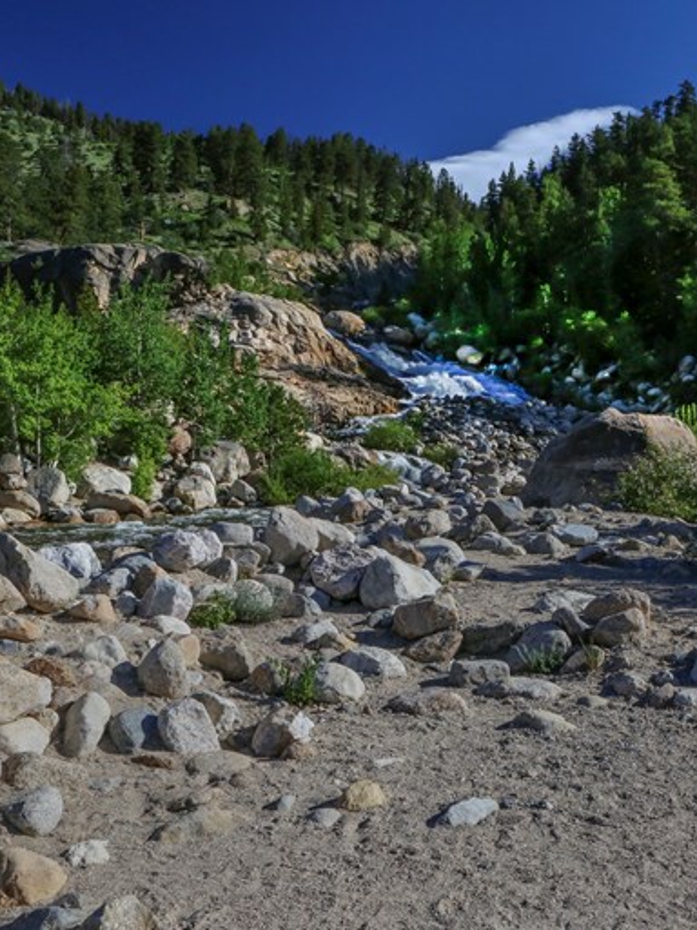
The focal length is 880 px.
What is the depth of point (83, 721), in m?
4.957
